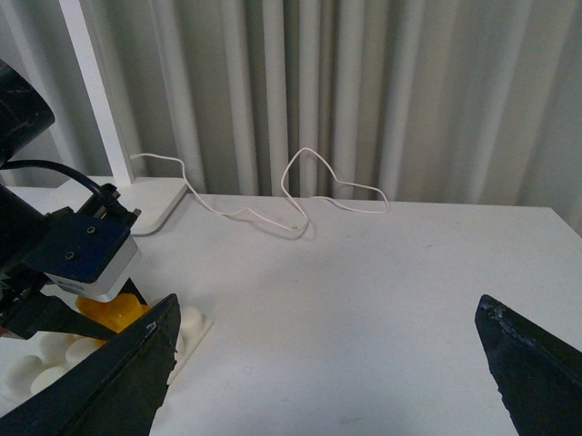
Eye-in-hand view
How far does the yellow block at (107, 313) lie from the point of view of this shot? 10.8 in
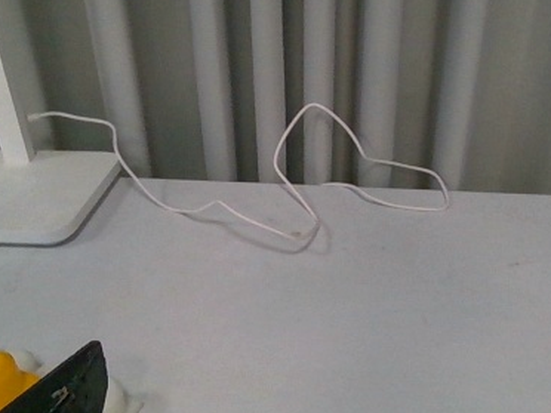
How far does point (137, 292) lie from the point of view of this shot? 17.7 in
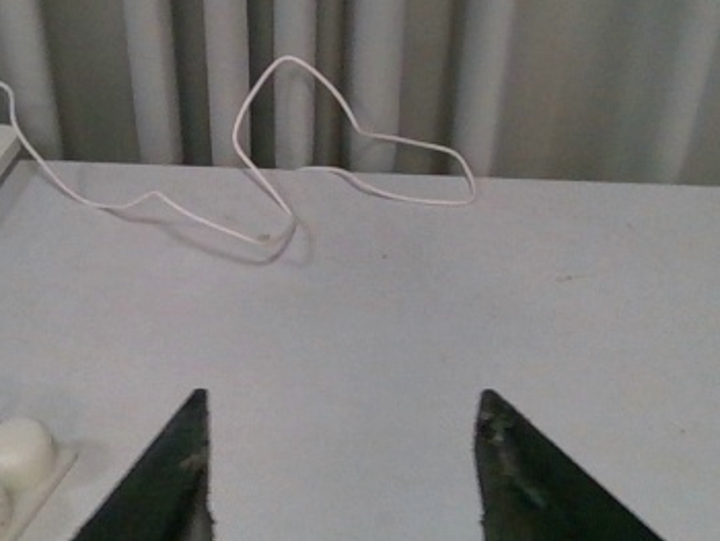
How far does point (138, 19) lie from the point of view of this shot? 22.2 in
